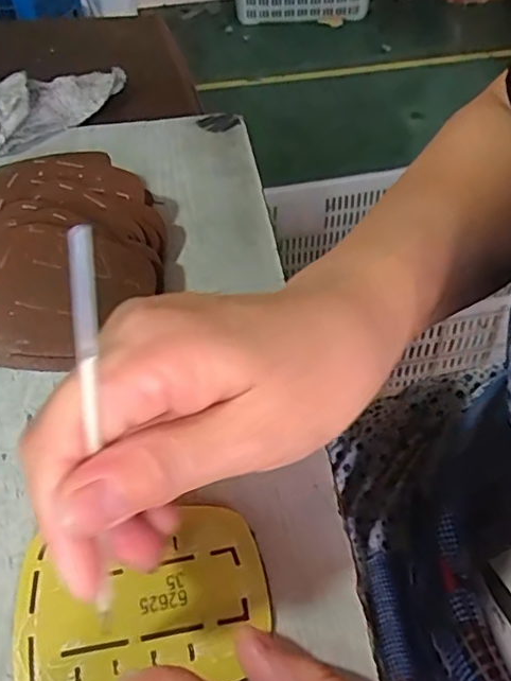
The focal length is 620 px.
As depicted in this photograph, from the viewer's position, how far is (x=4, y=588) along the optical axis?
0.21 metres

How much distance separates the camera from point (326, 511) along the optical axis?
233mm

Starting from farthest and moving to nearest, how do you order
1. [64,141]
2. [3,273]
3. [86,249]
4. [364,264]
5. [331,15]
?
[331,15]
[64,141]
[3,273]
[364,264]
[86,249]

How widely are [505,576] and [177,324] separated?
0.618 feet

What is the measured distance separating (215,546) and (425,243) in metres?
0.14

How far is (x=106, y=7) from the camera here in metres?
2.56

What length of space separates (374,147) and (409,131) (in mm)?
173

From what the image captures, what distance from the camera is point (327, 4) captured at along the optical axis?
8.407 ft

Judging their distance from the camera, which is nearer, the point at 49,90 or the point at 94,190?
the point at 94,190

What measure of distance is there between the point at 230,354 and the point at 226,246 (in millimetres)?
185

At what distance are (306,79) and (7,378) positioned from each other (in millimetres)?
2301

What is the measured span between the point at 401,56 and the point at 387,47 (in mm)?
84

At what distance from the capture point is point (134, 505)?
0.551 feet

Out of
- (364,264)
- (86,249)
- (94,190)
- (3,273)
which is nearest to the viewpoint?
(86,249)

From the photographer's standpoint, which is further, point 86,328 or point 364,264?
point 364,264

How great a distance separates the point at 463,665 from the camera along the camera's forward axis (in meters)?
0.28

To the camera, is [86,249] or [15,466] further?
[15,466]

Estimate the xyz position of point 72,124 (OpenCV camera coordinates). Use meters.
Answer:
(-0.140, -0.165, 0.461)

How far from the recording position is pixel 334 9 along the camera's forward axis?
2.58 m

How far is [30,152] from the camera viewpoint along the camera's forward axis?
0.44 metres

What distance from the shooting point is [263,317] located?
0.18m

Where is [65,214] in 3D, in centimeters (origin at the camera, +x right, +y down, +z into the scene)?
(-10.2, -6.7, 32.3)

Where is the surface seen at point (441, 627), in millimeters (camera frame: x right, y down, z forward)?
(88, 136, 300)
